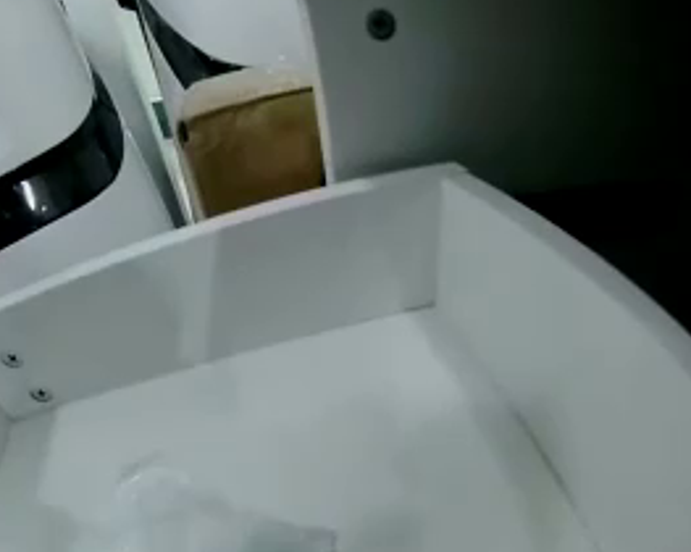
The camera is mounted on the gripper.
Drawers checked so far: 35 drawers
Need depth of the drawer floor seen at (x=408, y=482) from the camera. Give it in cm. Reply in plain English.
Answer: I'd say 16.5 cm.
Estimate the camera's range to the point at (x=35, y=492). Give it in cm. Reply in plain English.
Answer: The depth is 14.8 cm.
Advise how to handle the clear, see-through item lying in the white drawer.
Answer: Grip it gently from above
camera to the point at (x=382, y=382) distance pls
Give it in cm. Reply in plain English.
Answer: The point at (x=382, y=382) sits about 21.5 cm away.
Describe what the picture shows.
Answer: A close view into an open white drawer with a clear, see-through item inside, and a brown box and glossy white and black objects behind it.
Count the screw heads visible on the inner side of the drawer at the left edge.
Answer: Two
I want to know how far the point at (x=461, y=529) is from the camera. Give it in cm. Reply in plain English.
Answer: Close to 14.7 cm.
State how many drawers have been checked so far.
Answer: So far, 35 drawers have been checked.
